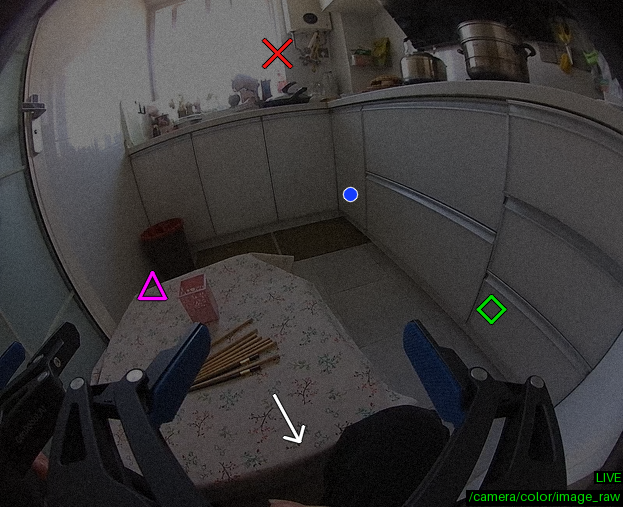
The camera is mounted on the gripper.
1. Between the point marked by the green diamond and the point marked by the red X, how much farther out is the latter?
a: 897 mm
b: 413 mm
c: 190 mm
a
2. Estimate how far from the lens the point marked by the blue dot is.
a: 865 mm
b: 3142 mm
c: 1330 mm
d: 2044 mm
c
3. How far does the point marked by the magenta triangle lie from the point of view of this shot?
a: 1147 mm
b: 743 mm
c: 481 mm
a
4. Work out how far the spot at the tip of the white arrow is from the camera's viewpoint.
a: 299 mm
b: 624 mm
a
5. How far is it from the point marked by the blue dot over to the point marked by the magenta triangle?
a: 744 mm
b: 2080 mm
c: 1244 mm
c
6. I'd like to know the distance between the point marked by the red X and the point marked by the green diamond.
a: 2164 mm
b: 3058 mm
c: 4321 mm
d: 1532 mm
a
